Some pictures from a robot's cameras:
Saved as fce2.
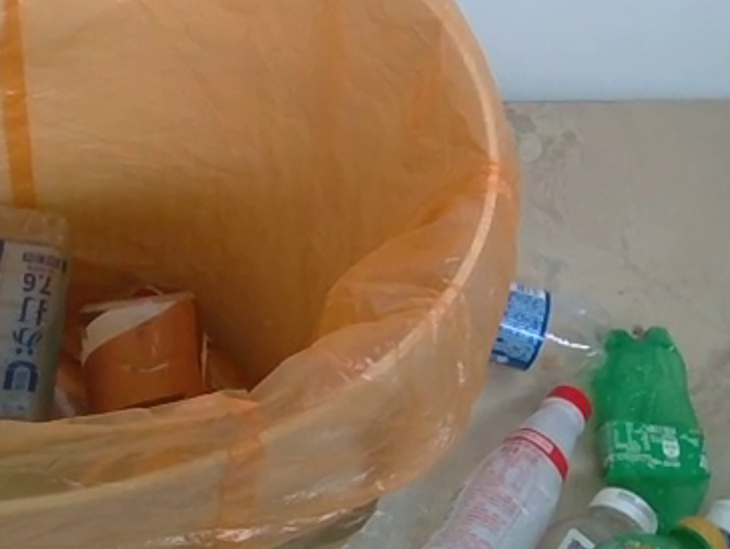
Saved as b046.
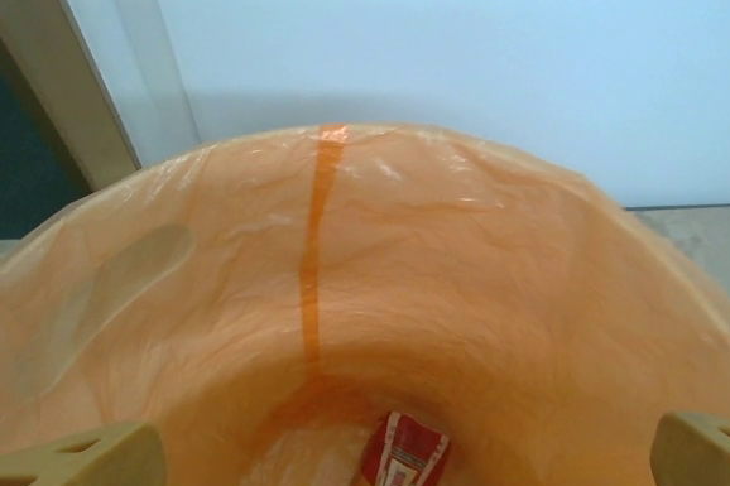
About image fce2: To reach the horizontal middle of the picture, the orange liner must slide right.
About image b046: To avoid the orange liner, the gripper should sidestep left.
